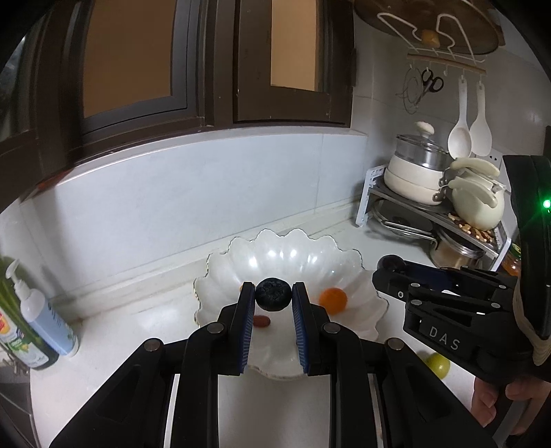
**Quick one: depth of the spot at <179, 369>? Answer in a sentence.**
The spot at <179, 369> lies at roughly 6.2 centimetres from the camera.

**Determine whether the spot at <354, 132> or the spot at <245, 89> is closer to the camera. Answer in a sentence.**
Out of the spot at <354, 132> and the spot at <245, 89>, closest to the camera is the spot at <245, 89>.

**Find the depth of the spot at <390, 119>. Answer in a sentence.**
The estimated depth of the spot at <390, 119> from the camera is 51.2 centimetres.

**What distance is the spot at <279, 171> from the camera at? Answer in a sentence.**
The distance between the lens and the spot at <279, 171> is 40.1 centimetres.

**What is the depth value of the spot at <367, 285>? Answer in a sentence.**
Judging by eye, the spot at <367, 285> is 31.3 centimetres from the camera.

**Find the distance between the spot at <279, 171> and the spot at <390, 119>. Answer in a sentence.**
The straight-line distance between the spot at <279, 171> and the spot at <390, 119> is 43.0 centimetres.

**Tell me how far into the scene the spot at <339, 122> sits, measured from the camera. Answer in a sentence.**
The spot at <339, 122> appears at a camera distance of 50.8 centimetres.

